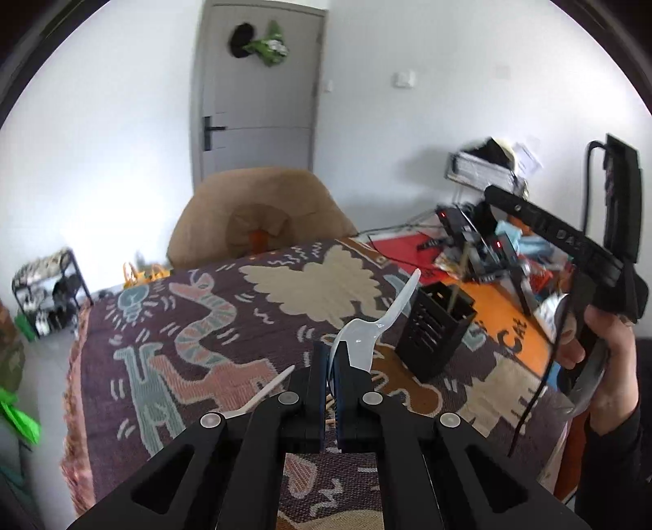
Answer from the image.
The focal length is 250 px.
- Is pixel x=128, y=186 located more distant from the camera compared to pixel x=384, y=301?
- Yep
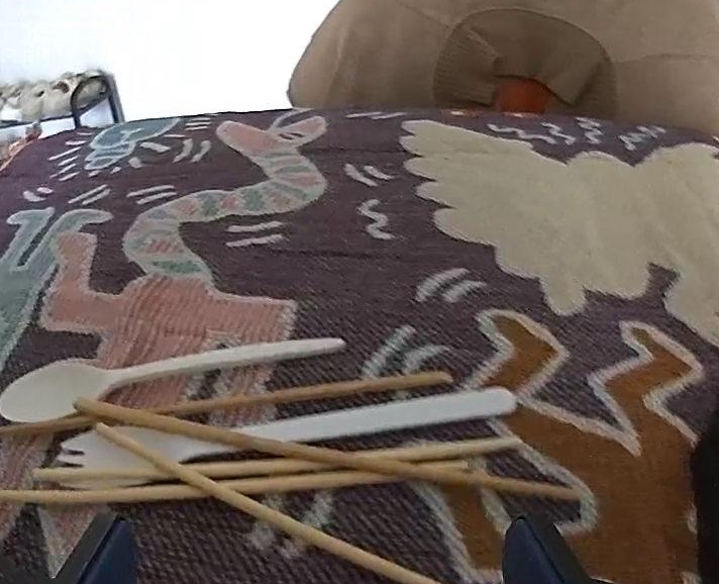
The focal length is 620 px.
- Is pixel x=132, y=70 located more distant from the camera compared to pixel x=340, y=241?
- Yep
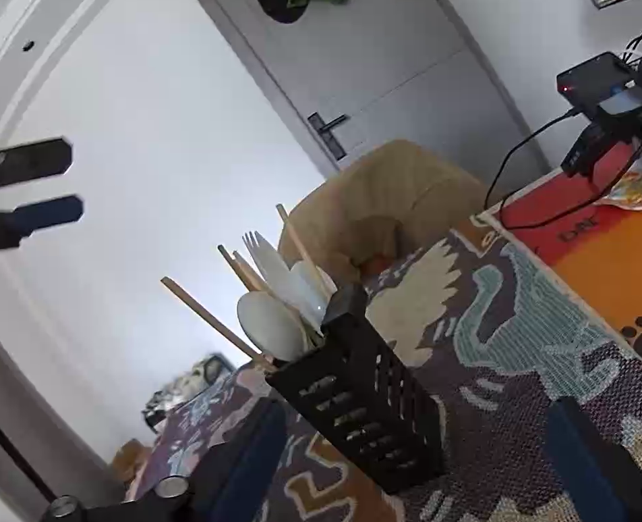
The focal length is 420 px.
- Is pixel x=409, y=506 located more distant from the camera compared to pixel x=488, y=55?
- Nope
